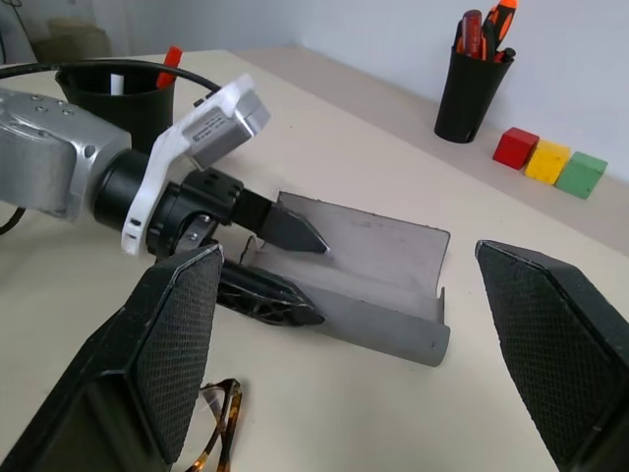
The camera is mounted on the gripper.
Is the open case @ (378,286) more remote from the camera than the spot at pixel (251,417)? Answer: Yes.
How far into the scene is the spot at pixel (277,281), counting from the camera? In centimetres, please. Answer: The depth is 23.5 cm.
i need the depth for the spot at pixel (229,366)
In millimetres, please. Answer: About 236 mm from the camera.
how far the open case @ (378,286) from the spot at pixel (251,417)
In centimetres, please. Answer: ~13.6 cm
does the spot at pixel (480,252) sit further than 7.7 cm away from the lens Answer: Yes.
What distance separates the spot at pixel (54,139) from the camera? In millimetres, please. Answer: It's roughly 197 mm from the lens.
